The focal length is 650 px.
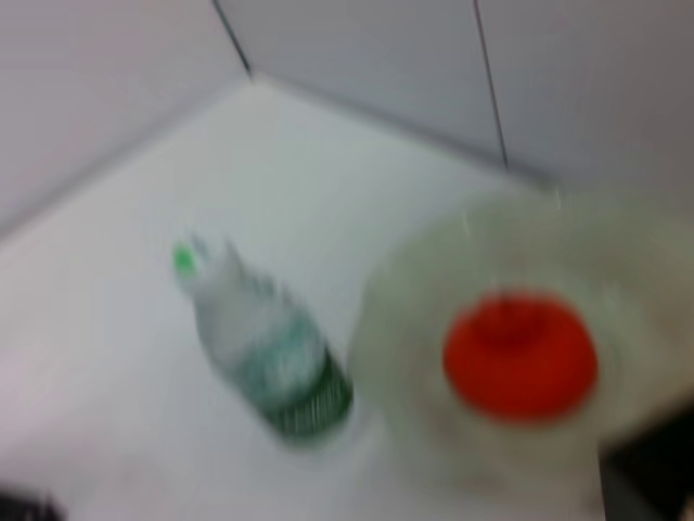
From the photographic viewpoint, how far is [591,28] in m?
0.391

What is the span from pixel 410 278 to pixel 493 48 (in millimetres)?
179

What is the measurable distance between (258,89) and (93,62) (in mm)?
175

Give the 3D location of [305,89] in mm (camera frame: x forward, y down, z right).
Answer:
(704, -184, -53)

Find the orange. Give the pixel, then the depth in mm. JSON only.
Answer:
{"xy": [521, 358], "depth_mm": 358}

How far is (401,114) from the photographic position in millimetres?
613

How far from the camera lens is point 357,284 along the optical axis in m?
0.490

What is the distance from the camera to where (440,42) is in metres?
0.510

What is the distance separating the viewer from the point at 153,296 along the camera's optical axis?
557 mm

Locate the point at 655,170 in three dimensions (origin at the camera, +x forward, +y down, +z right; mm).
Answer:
(429, -59, 195)

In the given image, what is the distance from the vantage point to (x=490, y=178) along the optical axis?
0.525 m

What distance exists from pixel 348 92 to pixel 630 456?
0.504 metres

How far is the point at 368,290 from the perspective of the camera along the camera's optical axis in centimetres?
41.3

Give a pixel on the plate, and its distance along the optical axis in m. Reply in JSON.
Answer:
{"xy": [423, 293], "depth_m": 0.429}

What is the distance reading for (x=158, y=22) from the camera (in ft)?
2.393

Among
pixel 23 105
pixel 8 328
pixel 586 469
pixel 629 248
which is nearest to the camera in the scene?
pixel 586 469

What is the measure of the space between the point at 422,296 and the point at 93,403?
264 millimetres

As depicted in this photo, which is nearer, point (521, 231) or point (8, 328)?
point (521, 231)
